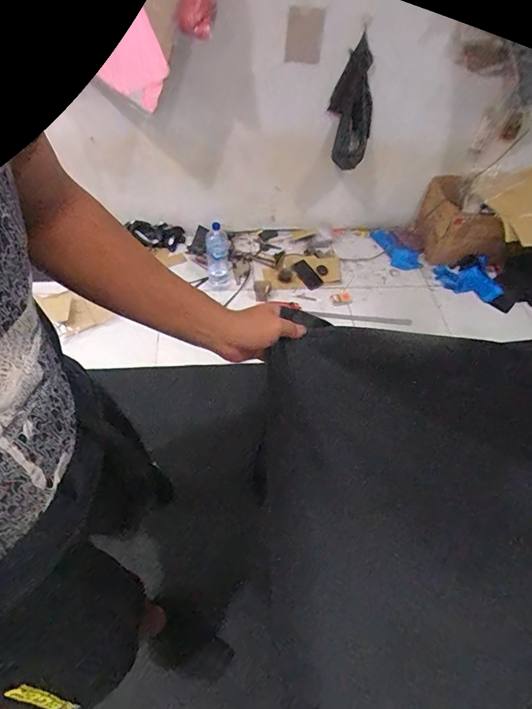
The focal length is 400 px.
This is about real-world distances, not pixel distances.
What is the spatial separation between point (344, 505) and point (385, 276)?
119.7 cm

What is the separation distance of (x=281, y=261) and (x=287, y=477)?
1.069 meters

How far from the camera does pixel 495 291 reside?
1712mm

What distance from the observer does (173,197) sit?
1.750 metres

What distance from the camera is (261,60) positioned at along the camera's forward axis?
4.272ft

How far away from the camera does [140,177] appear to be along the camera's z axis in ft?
5.842

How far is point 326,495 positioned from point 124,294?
0.682 m

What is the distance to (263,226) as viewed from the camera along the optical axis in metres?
1.897

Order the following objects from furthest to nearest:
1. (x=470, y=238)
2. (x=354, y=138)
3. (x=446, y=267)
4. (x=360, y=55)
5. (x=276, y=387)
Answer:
(x=446, y=267), (x=470, y=238), (x=354, y=138), (x=360, y=55), (x=276, y=387)

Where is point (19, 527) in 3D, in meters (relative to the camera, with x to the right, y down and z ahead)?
(-0.204, 0.143, 0.333)

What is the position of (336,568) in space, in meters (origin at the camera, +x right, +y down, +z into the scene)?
(0.162, 0.493, 0.925)

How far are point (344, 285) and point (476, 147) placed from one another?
2.331 feet

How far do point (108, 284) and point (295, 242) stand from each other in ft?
5.038

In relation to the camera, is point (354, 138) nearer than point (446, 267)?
Yes

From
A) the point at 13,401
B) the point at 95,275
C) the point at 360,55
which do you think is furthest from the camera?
the point at 360,55

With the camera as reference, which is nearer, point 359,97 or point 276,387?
point 276,387

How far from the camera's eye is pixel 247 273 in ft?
5.924

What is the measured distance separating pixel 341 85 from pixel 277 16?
31.9 cm

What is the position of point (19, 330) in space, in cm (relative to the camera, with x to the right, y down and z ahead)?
(-16.6, -1.6, 27.1)

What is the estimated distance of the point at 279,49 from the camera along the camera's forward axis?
1.296m

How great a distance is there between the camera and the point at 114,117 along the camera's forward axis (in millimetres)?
1677

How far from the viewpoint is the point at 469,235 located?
1638mm

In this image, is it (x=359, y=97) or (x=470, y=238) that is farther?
(x=470, y=238)
